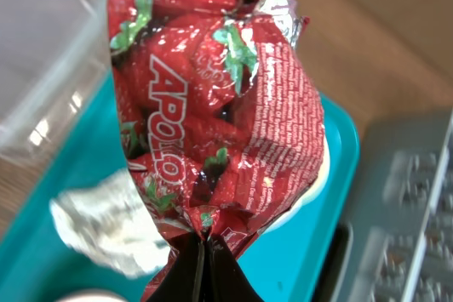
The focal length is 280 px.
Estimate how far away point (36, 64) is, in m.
0.256
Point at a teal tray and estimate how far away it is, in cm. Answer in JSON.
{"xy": [34, 270], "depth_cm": 23.8}
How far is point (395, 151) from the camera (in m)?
0.328
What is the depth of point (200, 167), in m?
0.091
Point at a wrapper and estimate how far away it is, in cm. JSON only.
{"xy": [220, 111], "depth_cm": 8.9}
